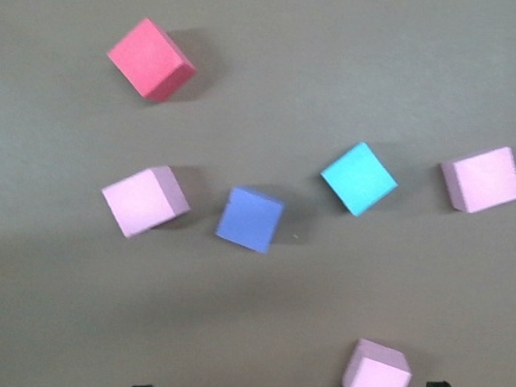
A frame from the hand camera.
If the camera pans right, does the pale pink foam cube @ 147,199 leave the frame earlier or later than whatever is at the centre right now? Return JSON. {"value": "earlier"}
If the pink block @ 147,55 were moved to the other side of the turquoise cube @ 358,178, which way would it travel in the picture, left or right? Return JSON. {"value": "right"}
If the turquoise cube @ 358,178 and the pink block @ 147,55 swapped places, which way would the pink block @ 147,55 have to move across the image, left or right? Return JSON. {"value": "right"}
Moving sideways at a steady speed, the pale pink foam cube @ 147,199 would exit the picture slowest by heading which way, left or right? Return JSON. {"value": "right"}
